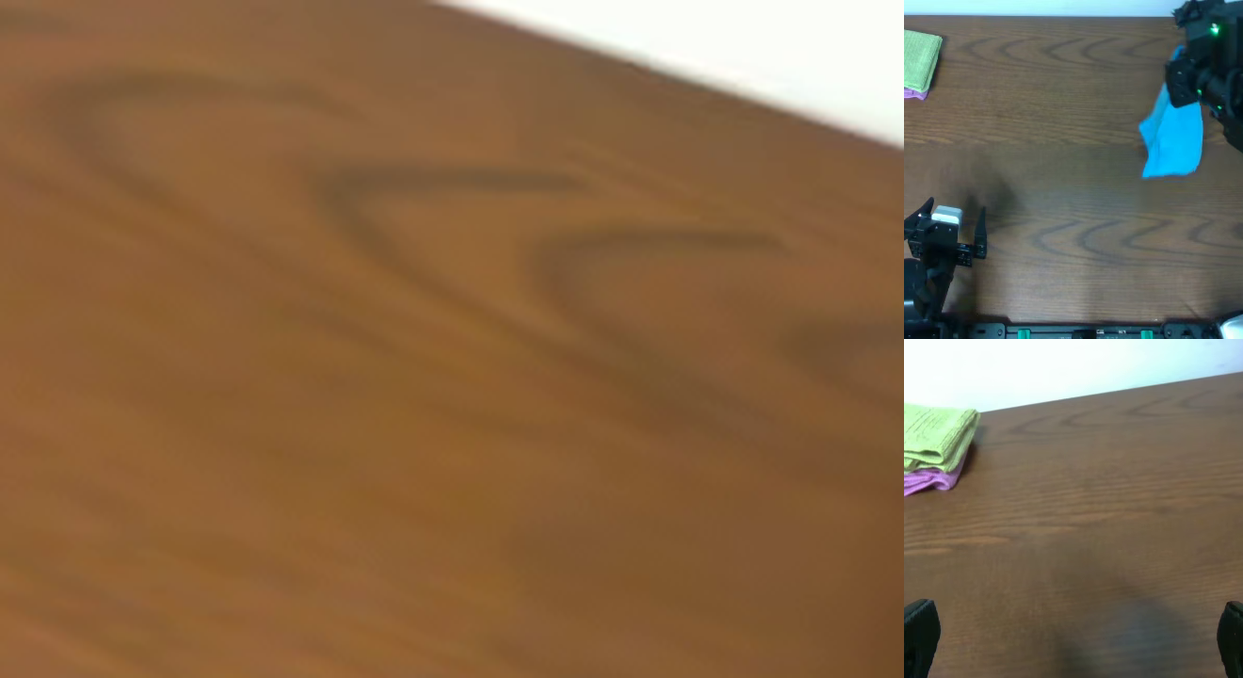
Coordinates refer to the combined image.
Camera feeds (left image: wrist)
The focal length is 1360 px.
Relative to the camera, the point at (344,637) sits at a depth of 46.8 cm.
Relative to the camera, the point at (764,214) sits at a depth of 53.7 cm.
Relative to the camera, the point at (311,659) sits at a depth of 46.6 cm.
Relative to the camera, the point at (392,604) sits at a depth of 47.2 cm.
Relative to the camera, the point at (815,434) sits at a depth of 48.7 cm.
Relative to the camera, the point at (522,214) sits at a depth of 54.6 cm.
